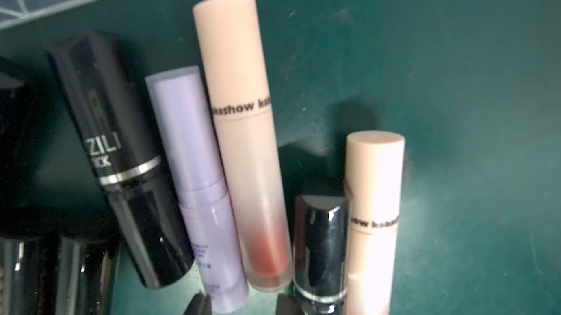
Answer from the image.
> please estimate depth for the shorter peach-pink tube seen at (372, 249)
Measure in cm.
Approximately 9.9 centimetres
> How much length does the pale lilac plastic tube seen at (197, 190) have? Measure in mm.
Approximately 81 millimetres
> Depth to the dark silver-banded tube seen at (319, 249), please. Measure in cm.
Approximately 9.4 centimetres
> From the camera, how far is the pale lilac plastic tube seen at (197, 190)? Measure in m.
Approximately 0.088 metres
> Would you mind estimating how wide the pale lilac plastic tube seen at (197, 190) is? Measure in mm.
Approximately 16 millimetres
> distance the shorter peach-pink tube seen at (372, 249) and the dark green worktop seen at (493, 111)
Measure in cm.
Approximately 7.1 centimetres
